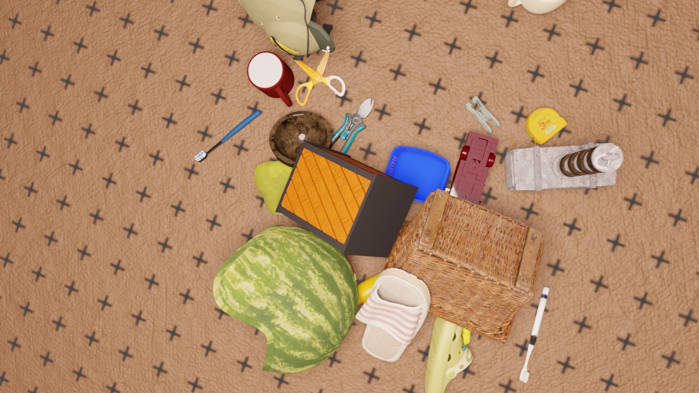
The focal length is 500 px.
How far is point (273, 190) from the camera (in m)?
0.975
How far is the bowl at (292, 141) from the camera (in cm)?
98.3
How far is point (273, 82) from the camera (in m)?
0.946
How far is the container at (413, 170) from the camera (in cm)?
95.1
